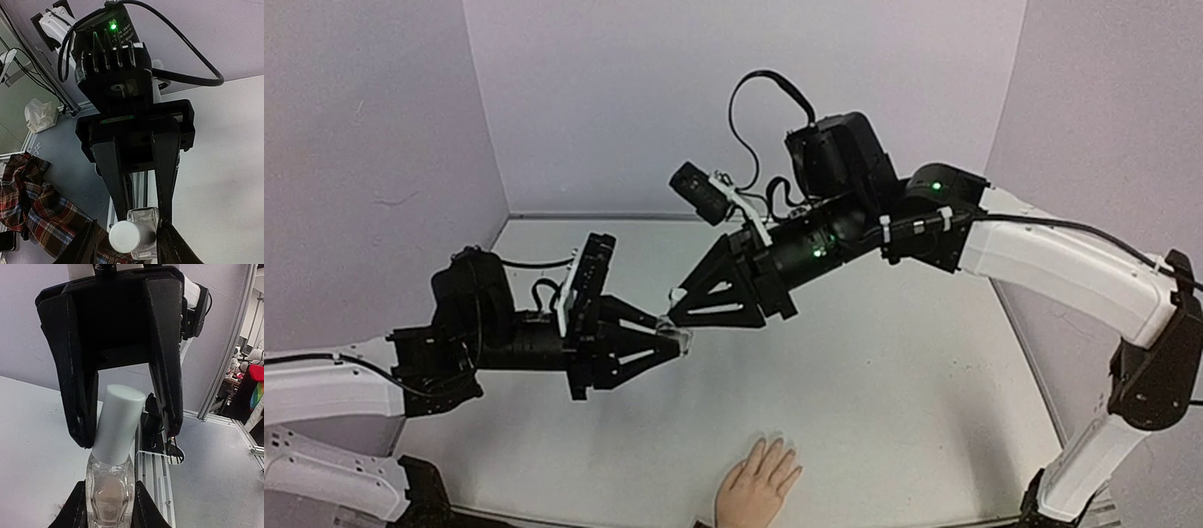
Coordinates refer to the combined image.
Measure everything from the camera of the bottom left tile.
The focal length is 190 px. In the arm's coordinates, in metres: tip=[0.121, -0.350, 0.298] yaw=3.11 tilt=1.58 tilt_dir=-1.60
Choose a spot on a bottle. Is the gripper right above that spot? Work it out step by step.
Bottle: at (108, 489)
Going straight down, the gripper lands at: (112, 487)
Error right in the image ≈ -0.005 m
Error up in the image ≈ -0.017 m
Image right, in the arm's axes = (cos(yaw), sin(yaw)) = (cos(3.11), sin(3.11)) = (-1.000, 0.032)
Image up, in the arm's axes = (-sin(yaw), cos(yaw)) = (-0.032, -1.000)
Move = error right * image right + error up * image up = -0.005 * (-1.000, 0.032) + (-0.017) * (-0.032, -1.000) = (0.006, 0.017) m
Target = tip + move = (0.121, -0.350) + (0.006, 0.017) = (0.127, -0.333) m
Length of the move = sqrt(0.006^2 + 0.017^2) = 0.018 m
Lined up (within 0.02 m)? 0.018 < 0.02, so yes
